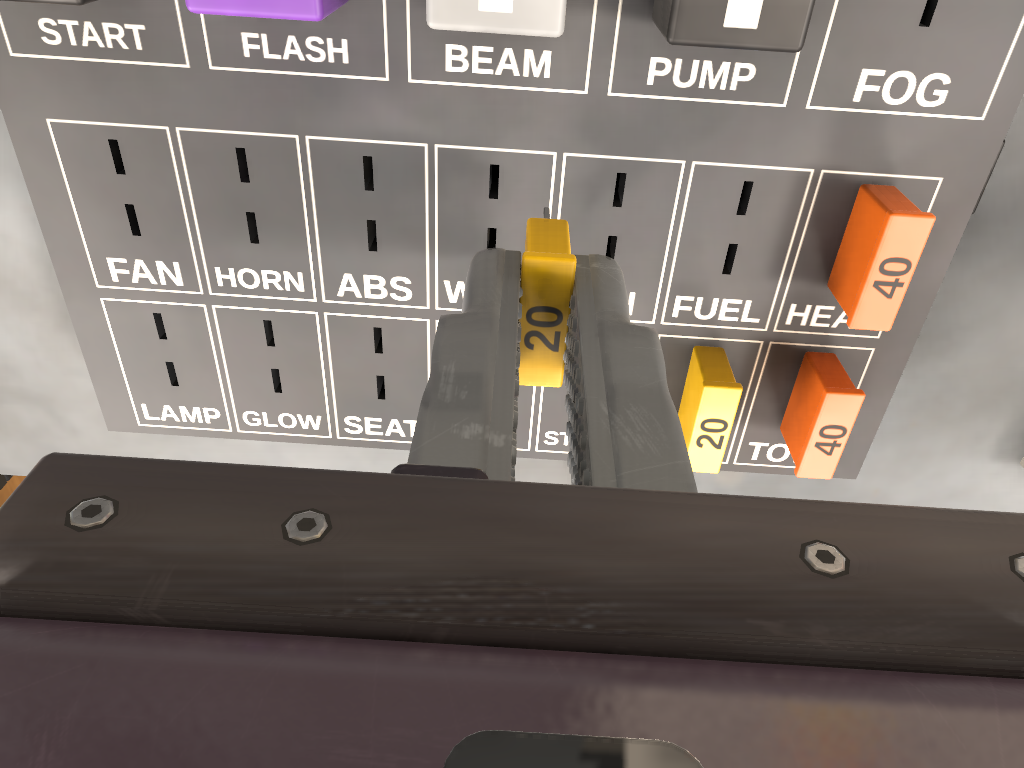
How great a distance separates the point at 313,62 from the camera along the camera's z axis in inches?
6.83

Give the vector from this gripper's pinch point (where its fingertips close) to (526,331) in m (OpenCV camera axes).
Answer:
(-0.004, 0.009, -0.011)

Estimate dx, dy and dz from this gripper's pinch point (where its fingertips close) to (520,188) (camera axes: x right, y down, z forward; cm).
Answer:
(-0.5, -3.0, 2.7)

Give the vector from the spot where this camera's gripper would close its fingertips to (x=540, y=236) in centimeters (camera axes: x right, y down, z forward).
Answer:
(-0.1, -1.0, -1.1)

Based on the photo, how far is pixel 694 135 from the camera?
0.590 ft

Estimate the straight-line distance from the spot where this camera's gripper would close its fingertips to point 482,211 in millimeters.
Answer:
42

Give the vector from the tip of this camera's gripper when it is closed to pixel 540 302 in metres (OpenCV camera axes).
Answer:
(-0.001, 0.004, -0.015)

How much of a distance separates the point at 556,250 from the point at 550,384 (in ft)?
0.096

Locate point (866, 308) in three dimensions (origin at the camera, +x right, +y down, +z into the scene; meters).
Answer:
(0.087, -0.018, 0.181)

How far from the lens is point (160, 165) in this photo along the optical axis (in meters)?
0.189

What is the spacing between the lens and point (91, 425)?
1.001 feet

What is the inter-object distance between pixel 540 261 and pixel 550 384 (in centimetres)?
2.9

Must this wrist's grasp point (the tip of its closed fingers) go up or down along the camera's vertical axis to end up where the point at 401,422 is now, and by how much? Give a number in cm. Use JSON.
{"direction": "down", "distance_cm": 3.2}

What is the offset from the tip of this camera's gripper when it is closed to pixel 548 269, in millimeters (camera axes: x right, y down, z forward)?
(0, -2, -19)

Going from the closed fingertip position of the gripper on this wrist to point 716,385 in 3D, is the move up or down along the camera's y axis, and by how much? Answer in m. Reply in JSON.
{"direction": "down", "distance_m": 0.020}

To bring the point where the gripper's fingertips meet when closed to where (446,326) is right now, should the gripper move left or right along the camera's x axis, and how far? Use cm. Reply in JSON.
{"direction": "left", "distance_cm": 1.8}

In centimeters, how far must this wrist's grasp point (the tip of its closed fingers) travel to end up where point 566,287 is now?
1.7

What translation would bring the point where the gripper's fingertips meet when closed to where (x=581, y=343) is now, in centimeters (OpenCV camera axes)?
(0.5, 1.3, -3.5)

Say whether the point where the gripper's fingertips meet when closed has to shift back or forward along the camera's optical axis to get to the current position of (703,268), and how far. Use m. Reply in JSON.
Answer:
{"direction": "forward", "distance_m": 0.038}
